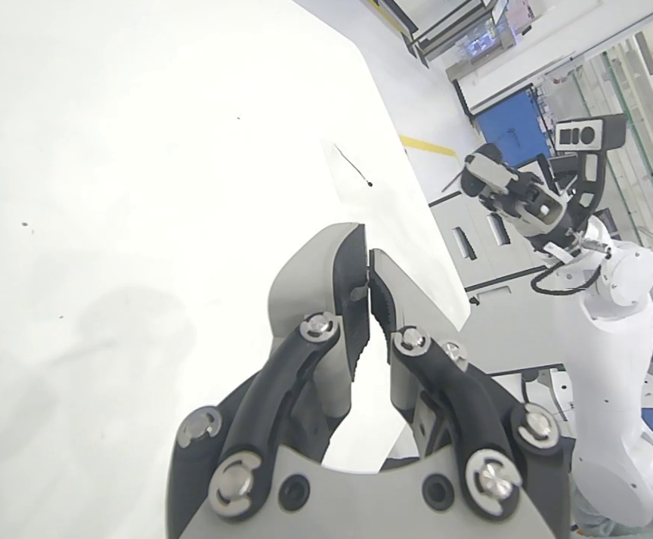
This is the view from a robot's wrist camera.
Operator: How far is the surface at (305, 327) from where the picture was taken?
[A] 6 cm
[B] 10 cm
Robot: B
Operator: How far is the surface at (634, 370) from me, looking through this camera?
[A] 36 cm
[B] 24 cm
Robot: A
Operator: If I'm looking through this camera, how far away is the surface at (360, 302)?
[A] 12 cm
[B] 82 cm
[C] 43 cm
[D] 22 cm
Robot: A
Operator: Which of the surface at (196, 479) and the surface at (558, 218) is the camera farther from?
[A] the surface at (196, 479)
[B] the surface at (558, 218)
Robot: B
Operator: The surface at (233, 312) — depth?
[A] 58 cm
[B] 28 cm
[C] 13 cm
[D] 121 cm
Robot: B
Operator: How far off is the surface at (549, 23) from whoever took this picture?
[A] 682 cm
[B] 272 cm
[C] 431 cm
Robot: B
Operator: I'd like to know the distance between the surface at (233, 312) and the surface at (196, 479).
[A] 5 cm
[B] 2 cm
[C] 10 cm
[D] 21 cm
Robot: D
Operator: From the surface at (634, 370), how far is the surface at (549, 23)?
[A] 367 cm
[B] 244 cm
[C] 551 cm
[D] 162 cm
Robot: A
